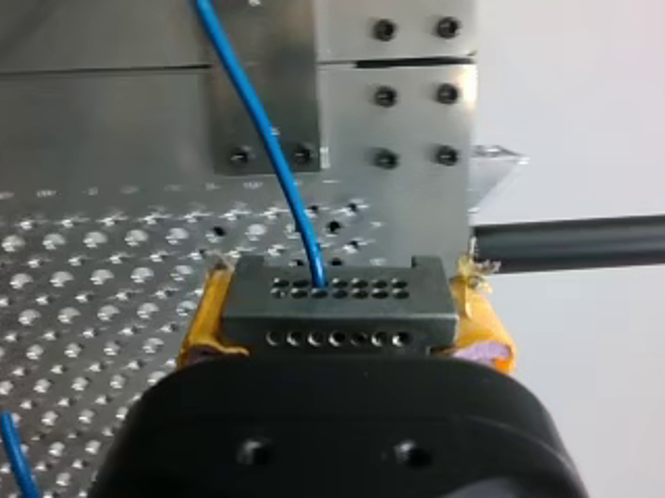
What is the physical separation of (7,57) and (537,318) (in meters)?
0.340

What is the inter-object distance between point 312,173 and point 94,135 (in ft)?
0.356

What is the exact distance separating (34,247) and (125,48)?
0.109m

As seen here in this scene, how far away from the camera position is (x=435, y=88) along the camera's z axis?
32.3 centimetres

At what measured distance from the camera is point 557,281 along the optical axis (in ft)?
1.331

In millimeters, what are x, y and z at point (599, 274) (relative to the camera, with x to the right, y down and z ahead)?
(173, 17, 405)

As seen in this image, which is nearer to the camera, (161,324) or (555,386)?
(161,324)

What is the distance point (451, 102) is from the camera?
1.065 feet

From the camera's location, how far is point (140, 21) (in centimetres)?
30.6

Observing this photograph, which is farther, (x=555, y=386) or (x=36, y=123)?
(x=555, y=386)

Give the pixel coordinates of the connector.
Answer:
(335, 301)

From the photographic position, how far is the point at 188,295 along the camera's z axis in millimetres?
332

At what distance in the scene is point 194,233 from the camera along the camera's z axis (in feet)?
1.058

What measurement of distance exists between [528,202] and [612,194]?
0.168 feet

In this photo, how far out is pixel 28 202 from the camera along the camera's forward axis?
0.311 m

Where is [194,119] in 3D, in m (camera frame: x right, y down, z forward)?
(-0.068, -0.064, 0.311)

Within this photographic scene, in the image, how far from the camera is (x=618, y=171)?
373mm
